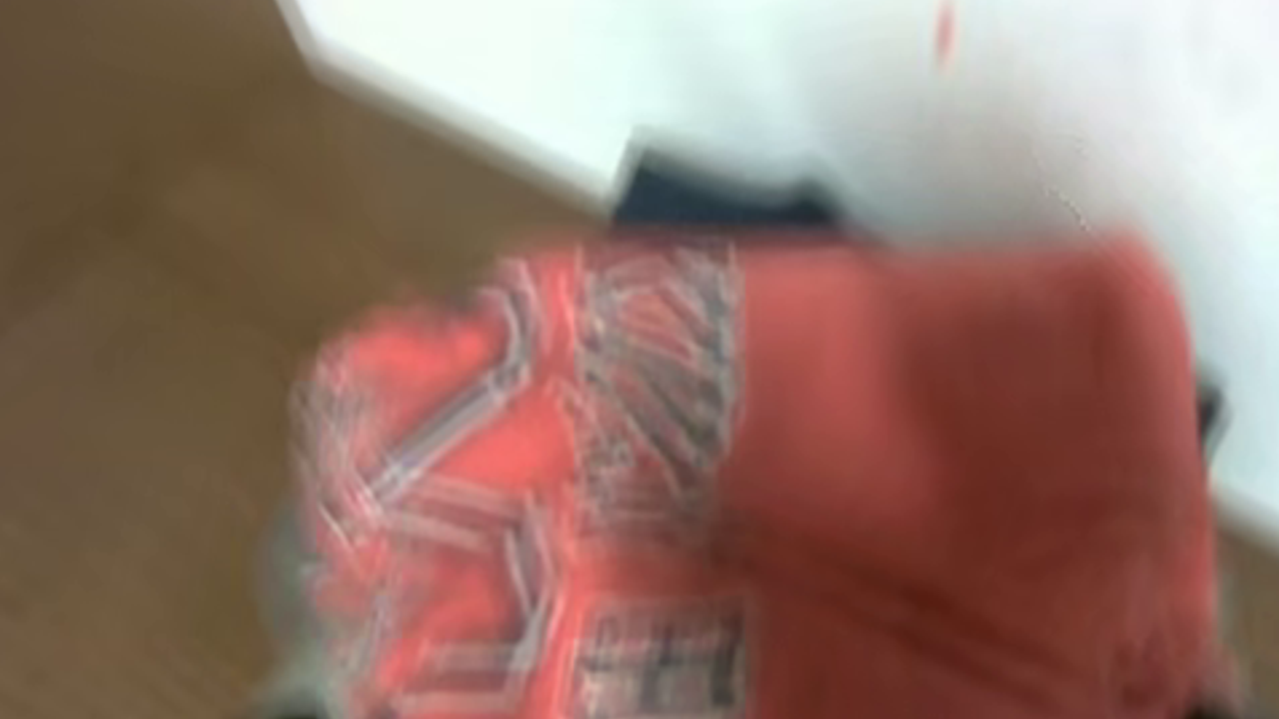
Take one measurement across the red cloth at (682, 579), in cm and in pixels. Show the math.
True size ≈ 23.1 cm
Edge pixels: (323, 582), (1210, 577)
Size in pixels = √((1210 − 323)² + (582 − 577)²) = 887 px
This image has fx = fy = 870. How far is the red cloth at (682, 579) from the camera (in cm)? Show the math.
Depth = focal length × true size ÷ size in pixels = 870 × 23.1 ÷ 887 = 22.7 cm
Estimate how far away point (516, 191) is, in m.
0.457
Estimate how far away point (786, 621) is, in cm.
22.1
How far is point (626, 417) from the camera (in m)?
0.223
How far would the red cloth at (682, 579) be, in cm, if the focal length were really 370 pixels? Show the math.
Depth = focal length × true size ÷ size in pixels = 370 × 23.1 ÷ 887 = 9.6 cm
